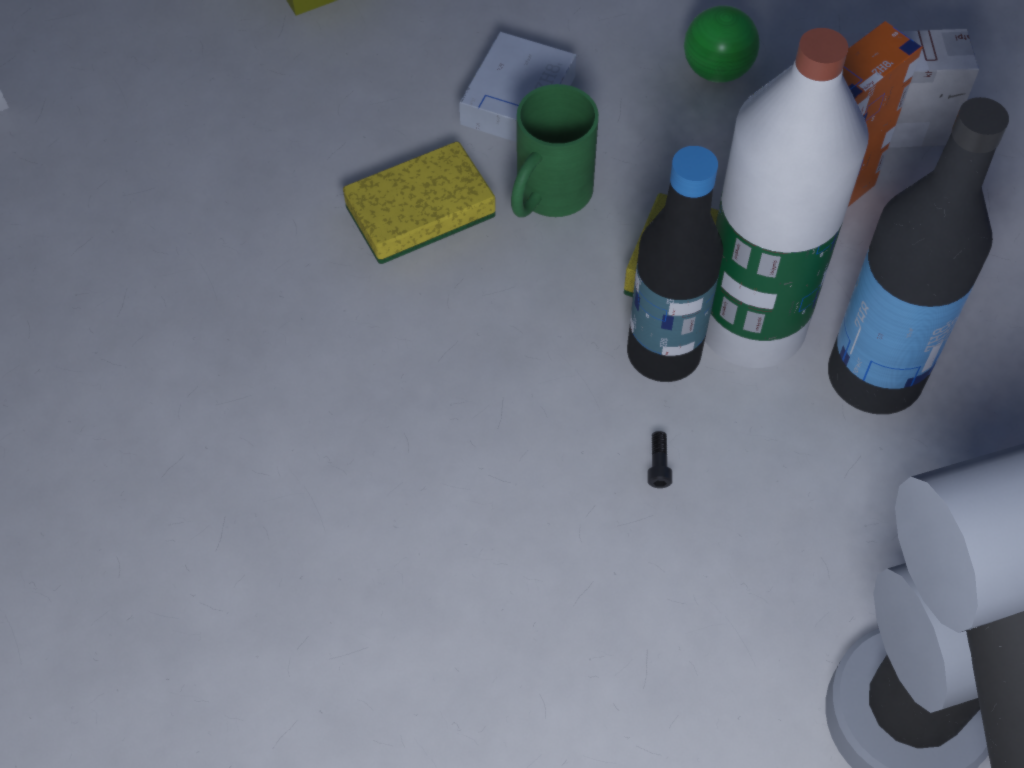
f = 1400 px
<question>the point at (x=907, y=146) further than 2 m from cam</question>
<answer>No.</answer>
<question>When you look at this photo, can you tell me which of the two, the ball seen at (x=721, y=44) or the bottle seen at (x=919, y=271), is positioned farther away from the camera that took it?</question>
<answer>ball</answer>
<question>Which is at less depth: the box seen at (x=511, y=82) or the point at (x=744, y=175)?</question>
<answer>point at (x=744, y=175)</answer>
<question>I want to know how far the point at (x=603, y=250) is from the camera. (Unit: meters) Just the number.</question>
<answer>1.170</answer>
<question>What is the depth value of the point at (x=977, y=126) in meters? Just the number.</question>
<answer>0.844</answer>
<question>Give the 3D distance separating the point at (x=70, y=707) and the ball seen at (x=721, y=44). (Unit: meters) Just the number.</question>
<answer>0.752</answer>
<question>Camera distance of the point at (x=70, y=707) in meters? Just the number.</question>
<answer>0.972</answer>
